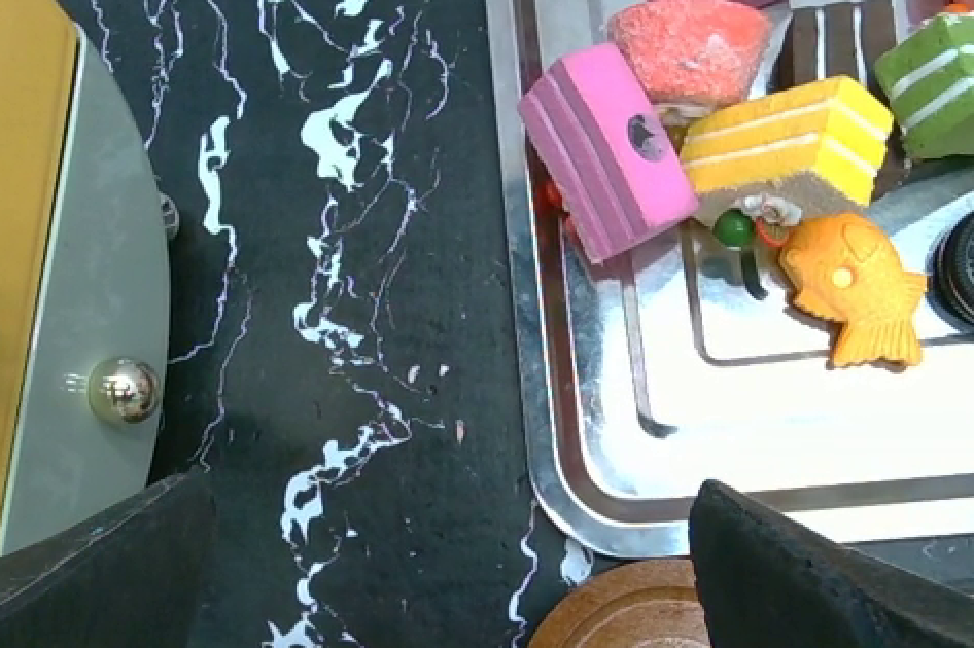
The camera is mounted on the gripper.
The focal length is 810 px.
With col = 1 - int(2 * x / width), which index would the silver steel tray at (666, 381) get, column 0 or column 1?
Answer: column 0
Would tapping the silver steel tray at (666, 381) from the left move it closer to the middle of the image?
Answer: no
